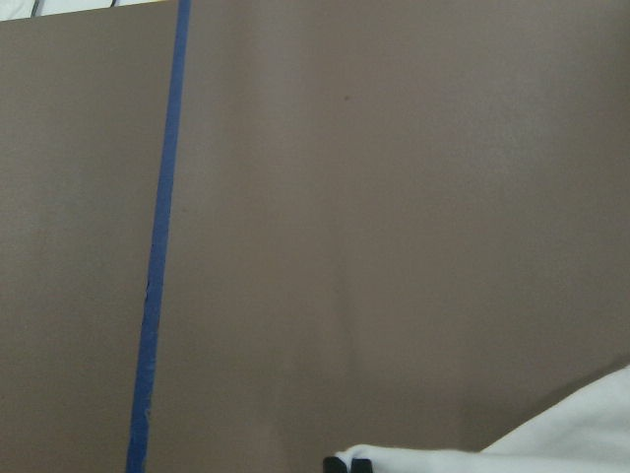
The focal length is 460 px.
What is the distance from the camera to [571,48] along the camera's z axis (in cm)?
30.8

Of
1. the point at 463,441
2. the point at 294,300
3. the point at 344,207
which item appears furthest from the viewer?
the point at 344,207

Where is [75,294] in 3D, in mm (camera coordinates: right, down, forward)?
(-143, 33, 272)

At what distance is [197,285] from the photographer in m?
0.27

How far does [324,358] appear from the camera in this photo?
24.2 centimetres

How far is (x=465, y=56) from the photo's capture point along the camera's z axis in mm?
314

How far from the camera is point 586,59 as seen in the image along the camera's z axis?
0.30m

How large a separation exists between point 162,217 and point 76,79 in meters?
0.14

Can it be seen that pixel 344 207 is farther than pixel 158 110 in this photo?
No

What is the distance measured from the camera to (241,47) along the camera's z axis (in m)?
0.34

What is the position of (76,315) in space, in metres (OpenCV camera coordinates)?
(-0.139, 0.045, 0.267)

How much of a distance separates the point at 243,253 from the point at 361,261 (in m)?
0.07

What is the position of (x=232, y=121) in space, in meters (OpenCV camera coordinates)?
(-0.056, -0.080, 0.311)

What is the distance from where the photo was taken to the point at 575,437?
20.8 centimetres

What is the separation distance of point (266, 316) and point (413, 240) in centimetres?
9.5

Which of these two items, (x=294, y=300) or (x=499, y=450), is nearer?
(x=499, y=450)

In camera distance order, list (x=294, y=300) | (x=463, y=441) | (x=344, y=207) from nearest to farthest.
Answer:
(x=463, y=441), (x=294, y=300), (x=344, y=207)

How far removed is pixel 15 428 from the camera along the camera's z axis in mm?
244

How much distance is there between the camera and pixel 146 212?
0.949 ft

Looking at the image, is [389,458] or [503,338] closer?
[389,458]

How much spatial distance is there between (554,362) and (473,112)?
0.16 metres

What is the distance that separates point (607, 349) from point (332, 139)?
0.637 ft

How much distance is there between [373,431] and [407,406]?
0.02m
